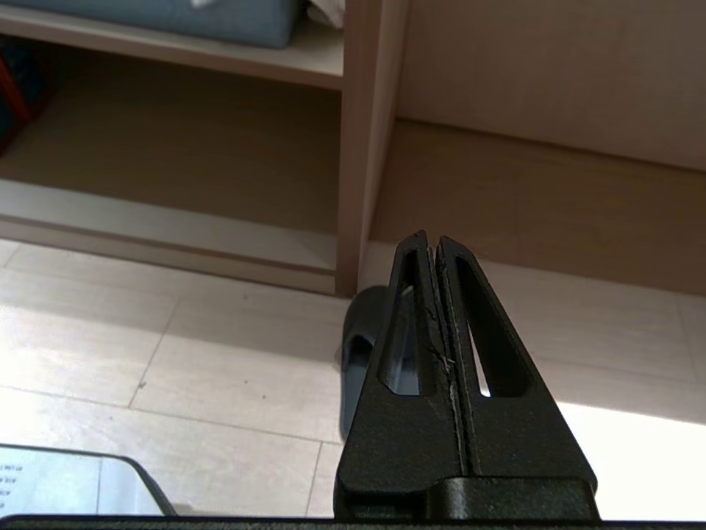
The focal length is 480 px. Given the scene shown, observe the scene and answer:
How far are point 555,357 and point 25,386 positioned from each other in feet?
2.736

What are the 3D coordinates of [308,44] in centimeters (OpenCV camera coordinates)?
(-4.9, -24.8, 53.9)

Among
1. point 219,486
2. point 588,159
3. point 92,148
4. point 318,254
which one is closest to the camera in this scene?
point 219,486

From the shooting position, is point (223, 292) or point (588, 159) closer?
point (223, 292)

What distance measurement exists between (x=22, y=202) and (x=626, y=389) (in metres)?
1.072

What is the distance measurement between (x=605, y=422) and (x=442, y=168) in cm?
60.0

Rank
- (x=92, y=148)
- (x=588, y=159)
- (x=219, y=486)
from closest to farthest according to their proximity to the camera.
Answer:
1. (x=219, y=486)
2. (x=92, y=148)
3. (x=588, y=159)

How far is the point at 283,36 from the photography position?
0.522 m

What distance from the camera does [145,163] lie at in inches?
35.97

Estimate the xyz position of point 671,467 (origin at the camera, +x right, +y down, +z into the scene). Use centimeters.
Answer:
(49.1, 31.3, 68.3)

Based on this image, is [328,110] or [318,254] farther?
[328,110]

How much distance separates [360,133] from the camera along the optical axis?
1.842 feet

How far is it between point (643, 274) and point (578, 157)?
13.32 inches

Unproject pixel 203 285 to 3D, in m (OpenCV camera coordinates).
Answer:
(-0.260, 0.035, 0.855)

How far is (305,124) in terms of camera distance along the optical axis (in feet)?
3.258

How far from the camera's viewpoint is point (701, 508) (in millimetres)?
650

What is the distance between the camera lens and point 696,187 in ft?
3.404

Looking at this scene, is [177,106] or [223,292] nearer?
[223,292]

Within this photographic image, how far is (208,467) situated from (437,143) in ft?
2.613

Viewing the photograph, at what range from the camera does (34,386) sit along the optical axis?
0.744 meters

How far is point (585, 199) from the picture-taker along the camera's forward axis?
1003mm

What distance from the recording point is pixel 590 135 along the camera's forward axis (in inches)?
42.06

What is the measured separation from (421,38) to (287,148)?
0.365 m
